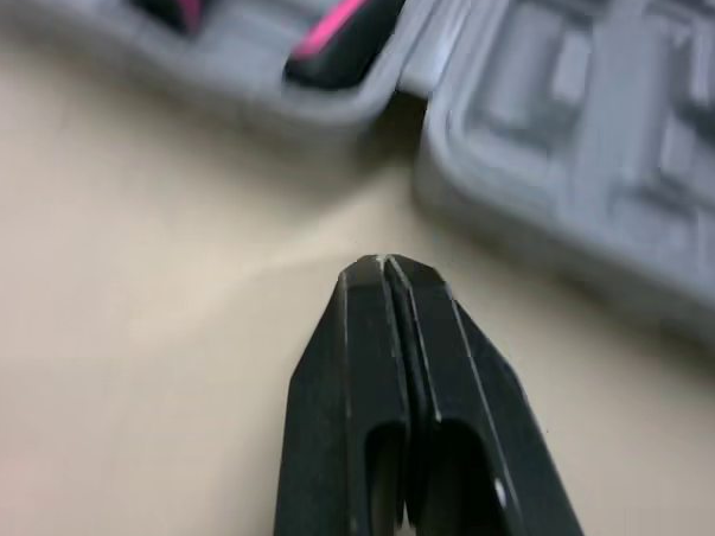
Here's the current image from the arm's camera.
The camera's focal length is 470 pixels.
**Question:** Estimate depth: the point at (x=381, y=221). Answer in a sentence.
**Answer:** I'd say 11.0 cm.

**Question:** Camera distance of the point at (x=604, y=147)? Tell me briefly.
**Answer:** 11.6 cm.

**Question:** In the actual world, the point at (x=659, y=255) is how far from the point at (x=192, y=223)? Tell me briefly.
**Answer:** About 10.4 cm apart.

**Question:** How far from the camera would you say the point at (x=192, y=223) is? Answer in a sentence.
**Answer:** The camera is 10.7 cm from the point at (x=192, y=223).

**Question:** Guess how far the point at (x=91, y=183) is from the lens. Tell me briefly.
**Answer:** 10.8 cm or so.

